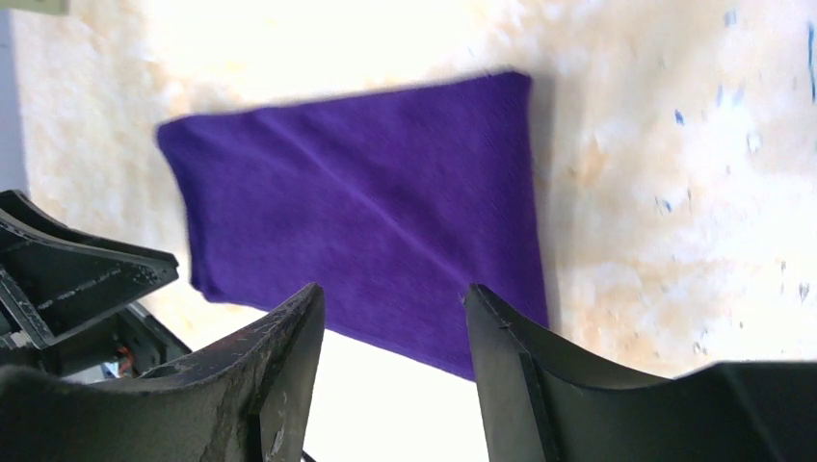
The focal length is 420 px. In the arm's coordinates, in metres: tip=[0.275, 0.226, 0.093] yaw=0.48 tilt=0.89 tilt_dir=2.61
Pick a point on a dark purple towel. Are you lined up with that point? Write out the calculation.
Dark purple towel: at (361, 192)
Going straight down, the gripper lands at: (471, 260)
Offset right in the image ≈ -0.067 m
Offset up in the image ≈ 0.031 m
Image right, in the arm's axes = (cos(yaw), sin(yaw)) = (cos(0.48), sin(0.48)) = (0.887, 0.462)
Image up, in the arm's axes = (-sin(yaw), cos(yaw)) = (-0.462, 0.887)
Move = offset right · image right + offset up · image up = -0.067 · (0.887, 0.462) + 0.031 · (-0.462, 0.887) = (-0.074, -0.003) m
Goal = tip + move = (0.275, 0.226) + (-0.074, -0.003) = (0.201, 0.223) m
Length of the move = √((-0.074)² + (-0.003)²) = 0.074 m
Lined up (within 0.02 m)? 0.074 ≥ 0.02, so no
